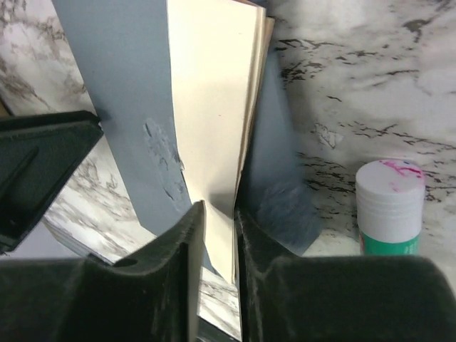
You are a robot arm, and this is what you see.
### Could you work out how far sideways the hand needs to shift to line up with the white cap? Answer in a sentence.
It's 5.5 centimeters to the right.

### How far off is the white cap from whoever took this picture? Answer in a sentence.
The camera is 8.5 centimeters from the white cap.

